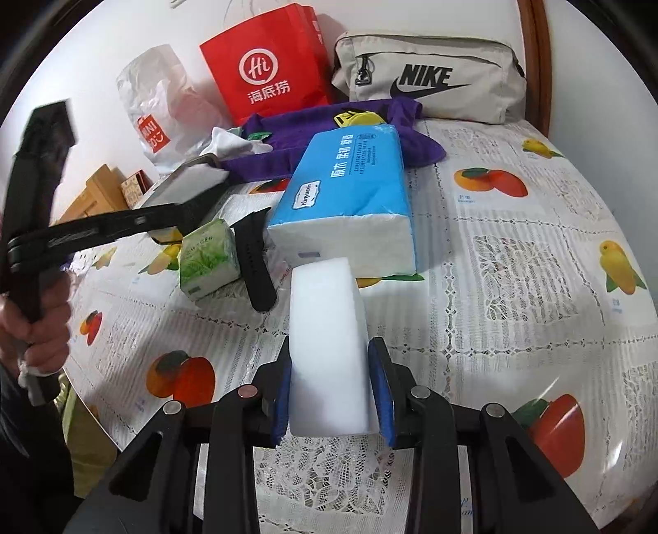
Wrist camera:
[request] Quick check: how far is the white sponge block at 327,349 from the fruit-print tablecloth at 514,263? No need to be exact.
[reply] 15 centimeters
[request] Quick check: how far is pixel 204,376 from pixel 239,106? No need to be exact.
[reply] 55 centimeters
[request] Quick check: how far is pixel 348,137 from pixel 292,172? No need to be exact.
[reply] 12 centimeters
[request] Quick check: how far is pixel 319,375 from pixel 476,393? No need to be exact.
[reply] 9 centimeters
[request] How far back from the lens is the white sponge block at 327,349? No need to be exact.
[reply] 10 centimeters
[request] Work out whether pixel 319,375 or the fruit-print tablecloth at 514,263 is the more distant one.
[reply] the fruit-print tablecloth at 514,263
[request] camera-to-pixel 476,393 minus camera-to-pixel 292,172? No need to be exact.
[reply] -19 centimeters
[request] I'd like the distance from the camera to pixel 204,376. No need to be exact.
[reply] 16 centimeters
